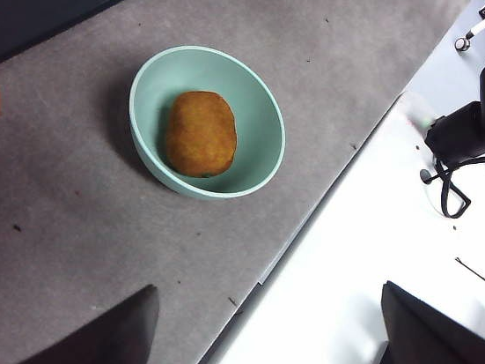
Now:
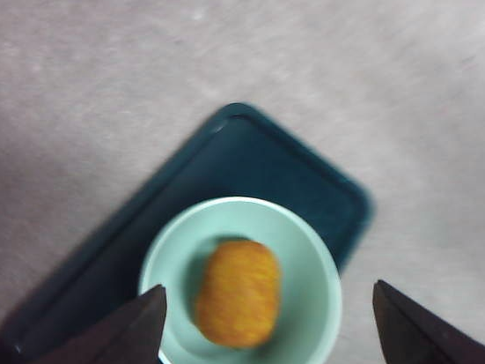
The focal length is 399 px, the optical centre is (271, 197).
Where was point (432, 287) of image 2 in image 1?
[234, 28]
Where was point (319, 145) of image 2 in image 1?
out of view
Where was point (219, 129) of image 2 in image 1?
out of view
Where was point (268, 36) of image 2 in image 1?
out of view
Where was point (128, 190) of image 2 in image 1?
out of view
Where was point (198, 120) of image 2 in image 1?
out of view
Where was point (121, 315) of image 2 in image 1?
on the gripper
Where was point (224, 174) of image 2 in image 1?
out of view
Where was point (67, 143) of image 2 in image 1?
out of view
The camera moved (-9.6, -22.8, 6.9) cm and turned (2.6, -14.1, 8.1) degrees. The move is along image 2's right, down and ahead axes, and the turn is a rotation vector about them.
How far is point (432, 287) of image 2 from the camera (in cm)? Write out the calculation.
In image 1: (234, 28)
Lens distortion: small
With the camera's turn undone = (234, 28) rotated by (-2.6, 14.1, -8.1) degrees = (310, 49)
Parallax in y = 49 - 287 = -238 px
Pixels from centre = 49 - 197 = -148 px
Depth = (focal length * move down - pixels from centre * move ahead) / parallax = (399 * (-22.8) - (-148) * 6.9) / (-238) = (-9097.2 - (-1021.2)) / (-238) = -8076 / (-238) = 33.9 cm
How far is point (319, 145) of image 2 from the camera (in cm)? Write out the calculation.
In image 1: out of view, so can't triangulate
Depth ~ 36.7 cm
